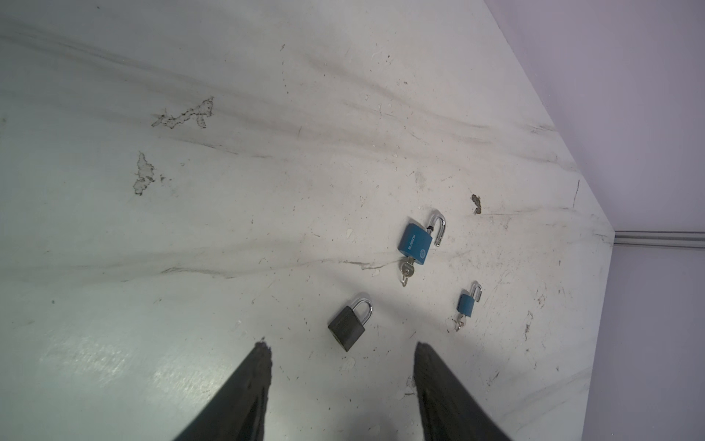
Would pushing the small blue padlock @ (415,244) toward the gripper mean moving it rightward in the camera's view? Return JSON. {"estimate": "no"}
Reading the image line by line, starting at the top like a page of text, which of the small black padlock @ (346,326) or the small blue padlock @ (415,244) comes later? Return JSON. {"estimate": "the small black padlock"}
